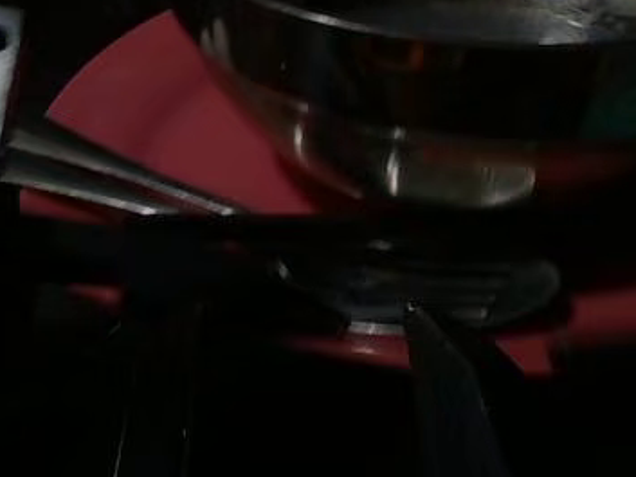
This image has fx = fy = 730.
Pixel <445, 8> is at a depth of 22.9 centimetres.
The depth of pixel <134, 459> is 7.4 centimetres.
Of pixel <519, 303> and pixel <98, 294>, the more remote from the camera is pixel <98, 294>.
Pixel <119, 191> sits 19.4 centimetres from the camera.
